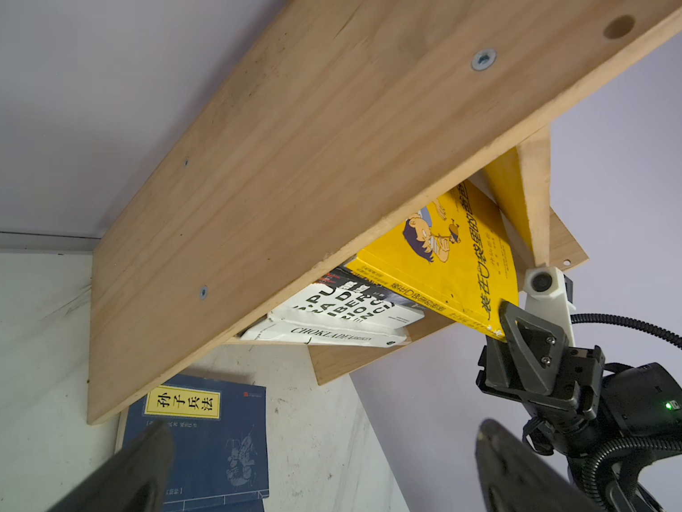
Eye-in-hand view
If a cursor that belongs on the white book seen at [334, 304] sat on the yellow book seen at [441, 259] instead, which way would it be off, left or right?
right
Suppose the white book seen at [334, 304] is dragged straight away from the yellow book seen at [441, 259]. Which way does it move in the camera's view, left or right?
left
